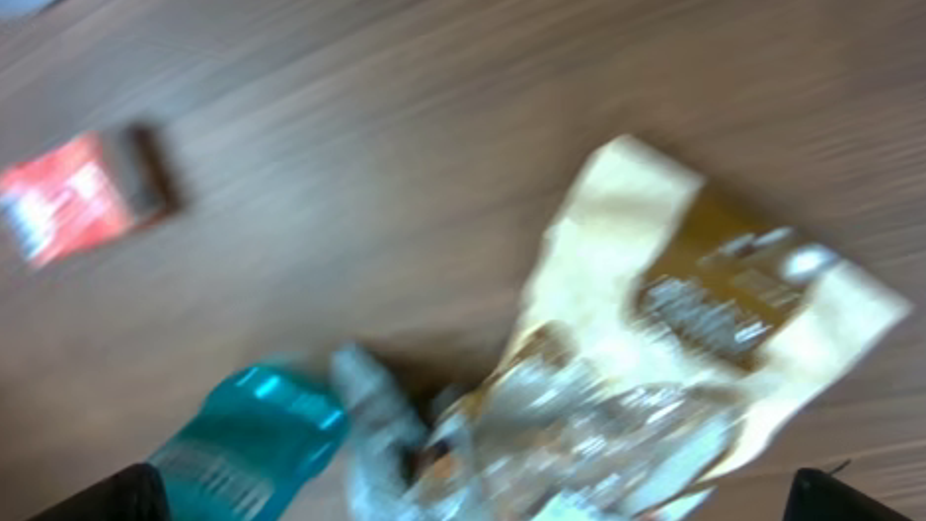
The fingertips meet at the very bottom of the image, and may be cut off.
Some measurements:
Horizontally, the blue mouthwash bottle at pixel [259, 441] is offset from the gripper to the left.
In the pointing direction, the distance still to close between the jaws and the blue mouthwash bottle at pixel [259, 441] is 17.8 cm.
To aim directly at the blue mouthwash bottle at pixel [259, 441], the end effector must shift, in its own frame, down.
